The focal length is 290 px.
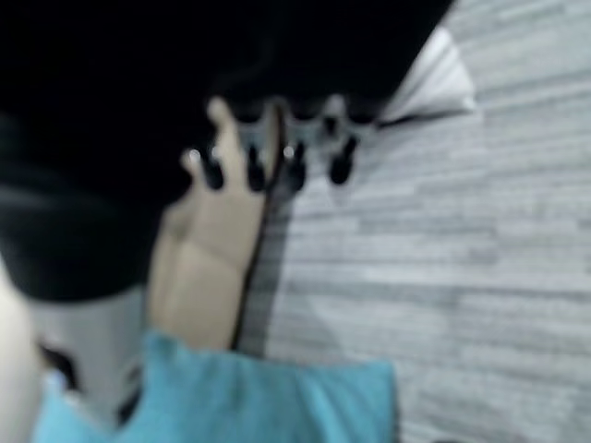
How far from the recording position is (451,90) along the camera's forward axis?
58.9cm

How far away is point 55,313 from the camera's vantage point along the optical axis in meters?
0.061

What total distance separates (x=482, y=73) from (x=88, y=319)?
0.823m

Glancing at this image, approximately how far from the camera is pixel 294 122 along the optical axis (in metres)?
0.118

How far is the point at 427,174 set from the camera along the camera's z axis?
566 mm

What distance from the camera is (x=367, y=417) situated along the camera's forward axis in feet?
1.093

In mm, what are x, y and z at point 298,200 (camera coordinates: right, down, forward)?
(41, -83, 689)

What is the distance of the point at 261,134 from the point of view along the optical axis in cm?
12.5

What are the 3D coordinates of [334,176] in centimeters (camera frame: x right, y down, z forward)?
(2.4, -2.6, 13.1)

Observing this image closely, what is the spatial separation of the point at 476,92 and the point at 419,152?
0.179 metres

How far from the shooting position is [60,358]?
6.5cm

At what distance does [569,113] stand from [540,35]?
0.236 m

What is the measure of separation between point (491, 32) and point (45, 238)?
0.935 metres

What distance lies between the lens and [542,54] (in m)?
0.572

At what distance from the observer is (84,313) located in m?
0.062

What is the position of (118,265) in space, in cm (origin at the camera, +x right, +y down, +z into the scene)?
(-3.5, 0.6, 6.3)

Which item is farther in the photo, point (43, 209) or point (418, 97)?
point (418, 97)

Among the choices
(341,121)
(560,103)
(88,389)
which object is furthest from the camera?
(560,103)

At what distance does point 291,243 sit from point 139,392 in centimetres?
55.1

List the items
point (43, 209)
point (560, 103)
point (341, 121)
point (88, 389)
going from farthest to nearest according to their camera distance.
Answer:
point (560, 103)
point (341, 121)
point (88, 389)
point (43, 209)

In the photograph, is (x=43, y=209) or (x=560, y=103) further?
(x=560, y=103)

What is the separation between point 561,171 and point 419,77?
30.3 centimetres

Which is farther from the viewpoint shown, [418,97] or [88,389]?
[418,97]
